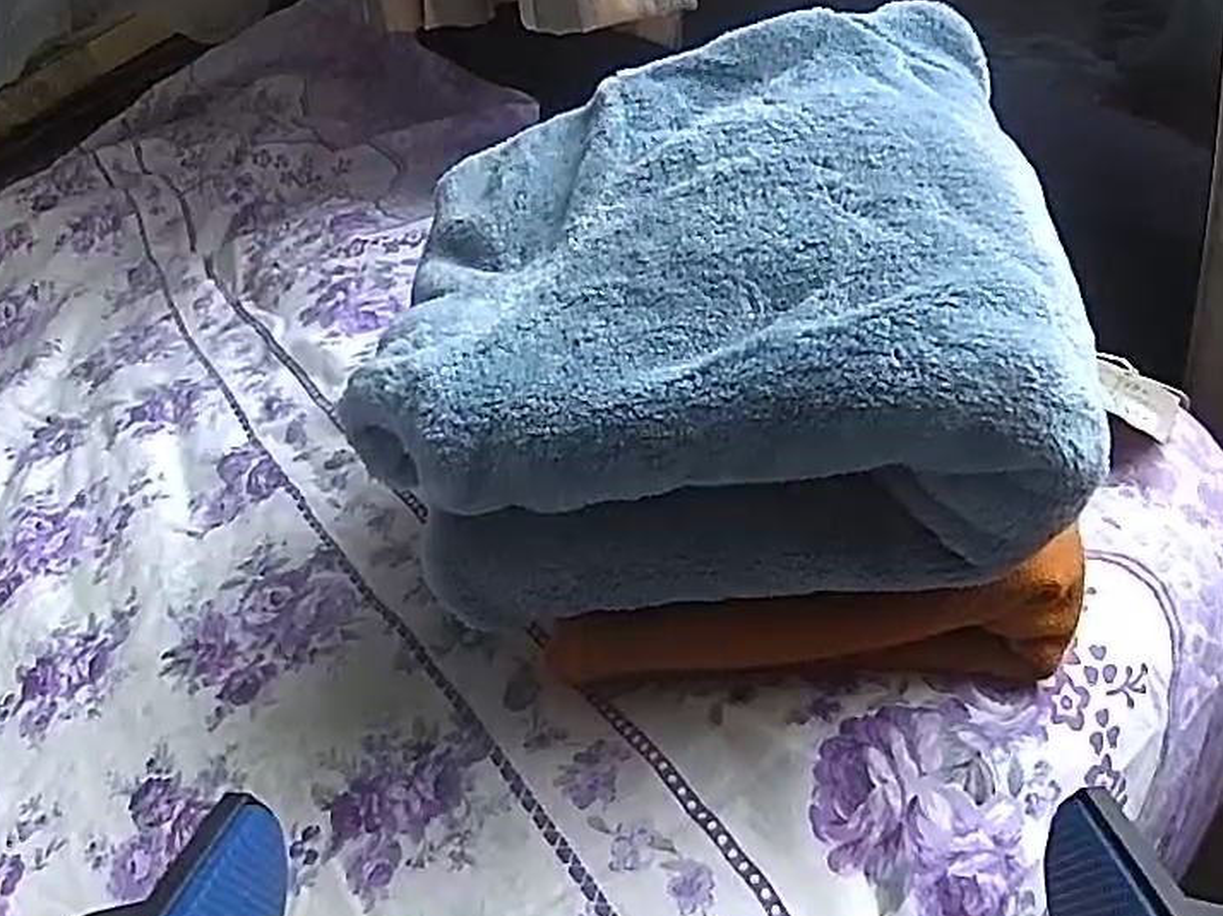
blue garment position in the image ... (751, 310)
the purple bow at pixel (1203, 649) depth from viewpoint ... purple bow not visible
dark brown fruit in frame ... NO
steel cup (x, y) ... not in the image
